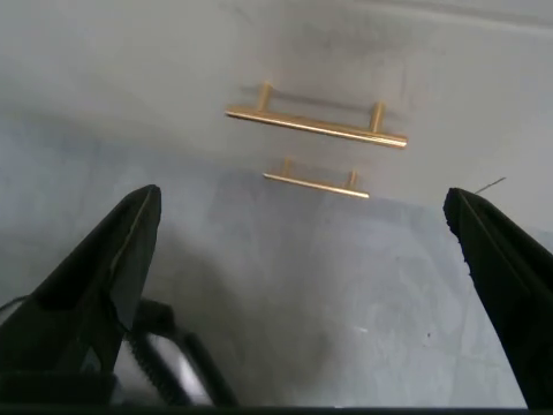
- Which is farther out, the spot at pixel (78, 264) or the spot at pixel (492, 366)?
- the spot at pixel (492, 366)
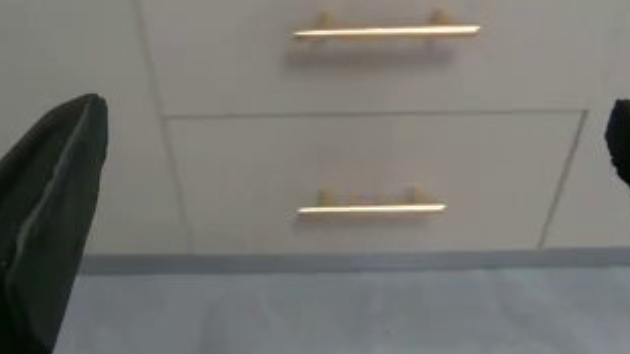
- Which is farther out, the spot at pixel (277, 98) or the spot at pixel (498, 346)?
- the spot at pixel (498, 346)
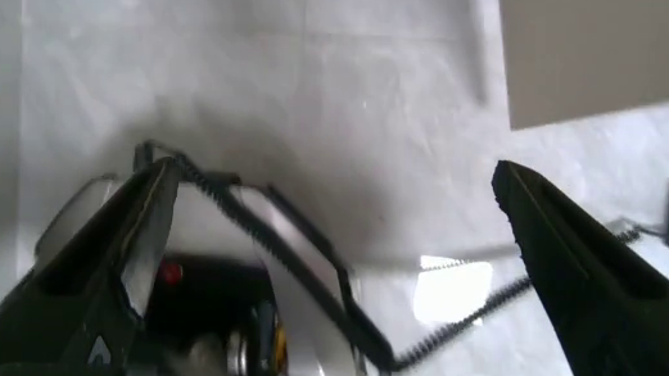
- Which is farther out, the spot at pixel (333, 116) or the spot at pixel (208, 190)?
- the spot at pixel (333, 116)
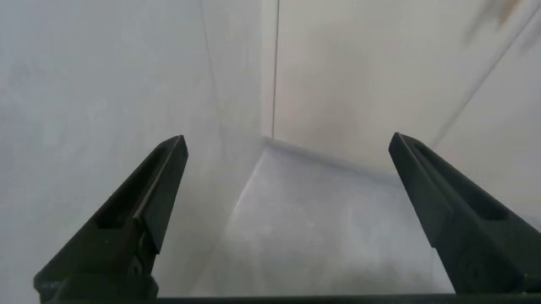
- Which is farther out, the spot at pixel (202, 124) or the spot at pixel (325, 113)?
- the spot at pixel (325, 113)
